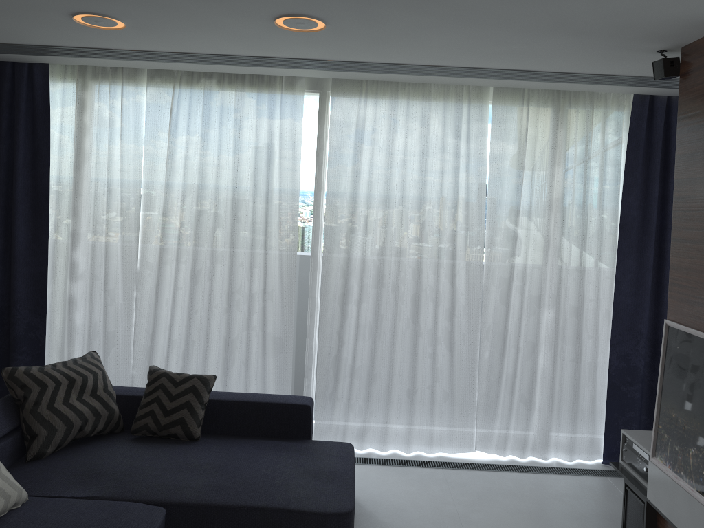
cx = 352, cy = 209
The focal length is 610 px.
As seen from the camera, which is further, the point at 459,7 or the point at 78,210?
the point at 78,210

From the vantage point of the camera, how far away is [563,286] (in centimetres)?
421

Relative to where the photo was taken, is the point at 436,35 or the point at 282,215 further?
the point at 282,215

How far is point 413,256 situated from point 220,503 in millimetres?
2034

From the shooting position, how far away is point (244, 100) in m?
4.22

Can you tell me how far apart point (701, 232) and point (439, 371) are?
2.04 metres

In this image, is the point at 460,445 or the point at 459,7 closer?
the point at 459,7

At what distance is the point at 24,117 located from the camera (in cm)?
416

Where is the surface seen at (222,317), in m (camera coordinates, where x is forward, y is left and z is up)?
(4.28, 0.91, -0.76)

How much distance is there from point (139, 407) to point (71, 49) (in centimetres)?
216

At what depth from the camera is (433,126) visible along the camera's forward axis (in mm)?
4231

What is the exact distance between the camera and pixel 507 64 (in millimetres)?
3512

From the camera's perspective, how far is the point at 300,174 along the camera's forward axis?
13.9 ft

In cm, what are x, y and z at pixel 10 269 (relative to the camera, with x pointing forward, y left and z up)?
(423, 238, -41)

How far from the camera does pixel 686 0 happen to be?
2.38 m

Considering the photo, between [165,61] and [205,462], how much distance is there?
2.40m

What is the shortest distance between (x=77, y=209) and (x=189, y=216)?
760mm

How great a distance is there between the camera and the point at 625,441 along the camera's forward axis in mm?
3401

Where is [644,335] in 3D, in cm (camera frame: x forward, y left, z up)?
(415, -200, -86)

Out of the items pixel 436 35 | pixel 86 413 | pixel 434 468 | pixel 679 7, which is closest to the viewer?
pixel 679 7

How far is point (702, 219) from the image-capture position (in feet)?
9.03

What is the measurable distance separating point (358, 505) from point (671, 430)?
1.69 meters

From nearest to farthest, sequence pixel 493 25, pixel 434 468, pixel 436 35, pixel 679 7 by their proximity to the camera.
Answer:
pixel 679 7
pixel 493 25
pixel 436 35
pixel 434 468
